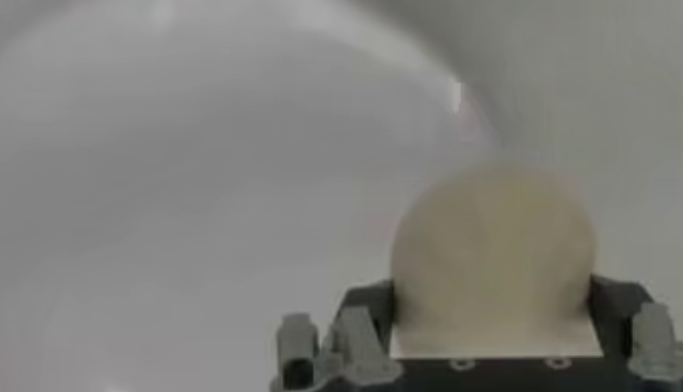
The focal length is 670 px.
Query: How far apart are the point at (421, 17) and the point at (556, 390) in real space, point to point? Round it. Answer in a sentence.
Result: Measured in 3D, the distance from the point at (421, 17) to the point at (556, 390) is 12 inches.
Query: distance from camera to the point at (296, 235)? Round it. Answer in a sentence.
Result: The image puts the point at (296, 235) at a depth of 15 inches.
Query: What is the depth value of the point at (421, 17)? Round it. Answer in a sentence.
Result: From where the picture was taken, the point at (421, 17) is about 16 inches away.
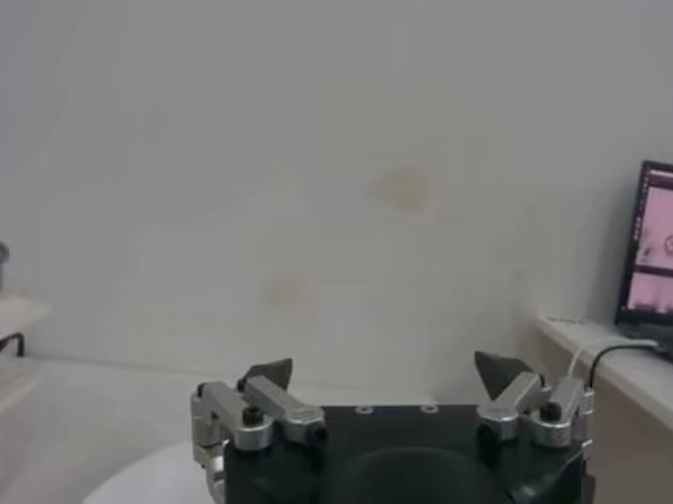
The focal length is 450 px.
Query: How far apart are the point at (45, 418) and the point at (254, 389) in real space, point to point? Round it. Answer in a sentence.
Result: Measured in 3D, the distance from the point at (45, 418) to the point at (254, 389) is 20 inches.
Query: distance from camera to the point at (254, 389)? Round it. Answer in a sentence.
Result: The image puts the point at (254, 389) at a depth of 7 inches.
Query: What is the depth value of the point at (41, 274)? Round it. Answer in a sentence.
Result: From where the picture was taken, the point at (41, 274) is about 27 inches away.
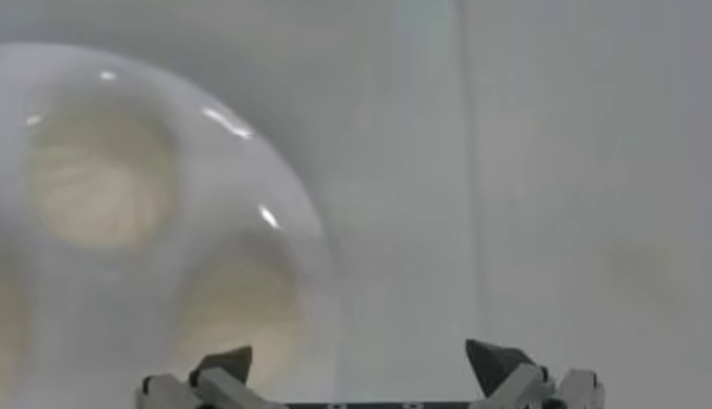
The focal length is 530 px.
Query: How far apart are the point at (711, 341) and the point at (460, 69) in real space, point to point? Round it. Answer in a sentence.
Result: Measured in 3D, the distance from the point at (711, 341) to the point at (460, 69) is 13 inches.
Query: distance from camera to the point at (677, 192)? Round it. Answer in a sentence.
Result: The image puts the point at (677, 192) at a depth of 15 inches.
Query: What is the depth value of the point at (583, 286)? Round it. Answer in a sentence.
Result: From where the picture was taken, the point at (583, 286) is about 17 inches away.
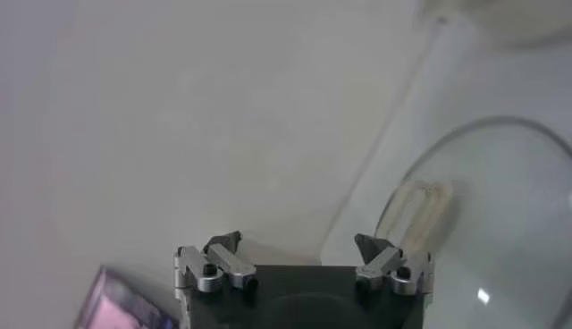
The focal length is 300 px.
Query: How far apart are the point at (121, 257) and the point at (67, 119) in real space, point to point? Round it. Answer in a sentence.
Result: Measured in 3D, the distance from the point at (121, 257) to the point at (67, 119) is 13 inches.
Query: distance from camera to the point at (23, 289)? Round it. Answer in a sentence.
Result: The image puts the point at (23, 289) at a depth of 28 inches.
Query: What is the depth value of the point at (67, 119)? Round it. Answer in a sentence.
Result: From where the picture was taken, the point at (67, 119) is about 25 inches away.
